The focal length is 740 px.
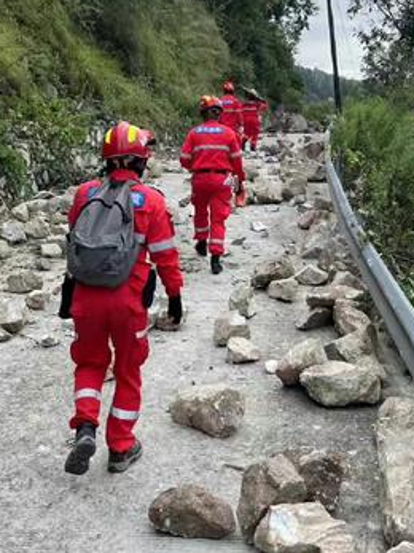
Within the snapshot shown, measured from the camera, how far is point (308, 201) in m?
12.0

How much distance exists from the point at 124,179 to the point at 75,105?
1115 centimetres

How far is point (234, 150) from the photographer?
27.3 feet

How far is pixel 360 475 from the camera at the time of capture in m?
3.67

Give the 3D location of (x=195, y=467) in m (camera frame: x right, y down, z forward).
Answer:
(-0.06, 0.97, 3.87)

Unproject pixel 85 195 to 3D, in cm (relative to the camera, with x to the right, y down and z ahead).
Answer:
(-66, -44, 401)

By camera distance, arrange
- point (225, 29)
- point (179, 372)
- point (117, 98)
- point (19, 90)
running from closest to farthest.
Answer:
point (179, 372) → point (19, 90) → point (117, 98) → point (225, 29)

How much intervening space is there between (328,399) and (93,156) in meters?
9.57

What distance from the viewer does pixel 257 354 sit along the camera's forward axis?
5276 mm

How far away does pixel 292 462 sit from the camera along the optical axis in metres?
3.49

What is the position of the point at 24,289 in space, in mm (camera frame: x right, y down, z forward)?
(-1632, 106, 6671)

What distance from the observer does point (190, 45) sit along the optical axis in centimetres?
2818

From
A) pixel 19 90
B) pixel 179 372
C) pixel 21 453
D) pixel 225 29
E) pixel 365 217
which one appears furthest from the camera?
pixel 225 29

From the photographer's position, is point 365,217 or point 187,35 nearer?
point 365,217

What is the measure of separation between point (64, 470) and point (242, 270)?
4.32 m

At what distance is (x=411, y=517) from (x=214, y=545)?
823 mm

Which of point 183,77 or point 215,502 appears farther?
point 183,77

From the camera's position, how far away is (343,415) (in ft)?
14.3

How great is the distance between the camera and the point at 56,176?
1160 centimetres

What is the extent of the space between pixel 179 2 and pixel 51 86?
1788 cm

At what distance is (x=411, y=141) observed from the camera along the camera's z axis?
10050 mm

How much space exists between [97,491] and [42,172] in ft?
27.0

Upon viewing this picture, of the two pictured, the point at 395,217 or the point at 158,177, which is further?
the point at 158,177
